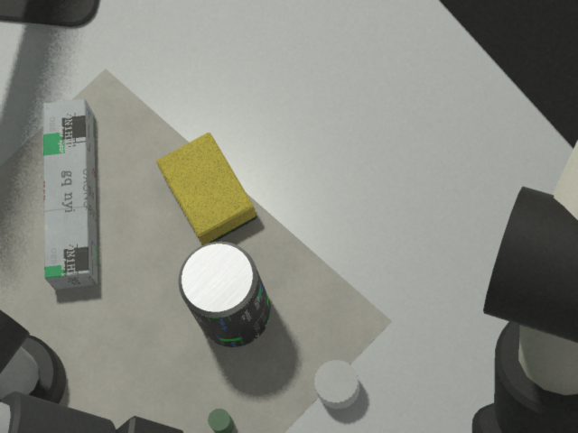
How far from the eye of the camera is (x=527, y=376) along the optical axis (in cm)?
66.1

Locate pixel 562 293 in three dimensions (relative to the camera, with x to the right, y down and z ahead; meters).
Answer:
(0.124, 0.035, 0.586)

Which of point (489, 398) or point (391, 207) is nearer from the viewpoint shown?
point (489, 398)

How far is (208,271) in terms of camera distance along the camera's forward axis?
118.9cm

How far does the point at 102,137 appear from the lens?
4.515ft

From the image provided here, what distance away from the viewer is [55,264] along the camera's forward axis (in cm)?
128.7

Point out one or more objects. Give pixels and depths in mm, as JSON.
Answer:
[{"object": "sponge", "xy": [207, 188], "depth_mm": 1303}, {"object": "cylinder", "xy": [220, 421], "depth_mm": 1221}]

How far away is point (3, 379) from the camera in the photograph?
117.9 centimetres

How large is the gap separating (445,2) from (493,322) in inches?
46.18

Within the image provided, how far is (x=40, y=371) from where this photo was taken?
1.251 m

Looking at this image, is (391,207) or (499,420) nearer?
(499,420)

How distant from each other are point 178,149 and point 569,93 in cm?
109.2

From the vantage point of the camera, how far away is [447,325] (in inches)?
49.56

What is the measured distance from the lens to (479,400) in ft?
4.029

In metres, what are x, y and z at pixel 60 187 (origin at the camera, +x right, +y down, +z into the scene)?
(-0.234, -0.030, 1.318)

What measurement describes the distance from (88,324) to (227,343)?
0.489ft

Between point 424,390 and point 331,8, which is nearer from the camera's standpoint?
point 424,390

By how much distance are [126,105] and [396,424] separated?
451mm
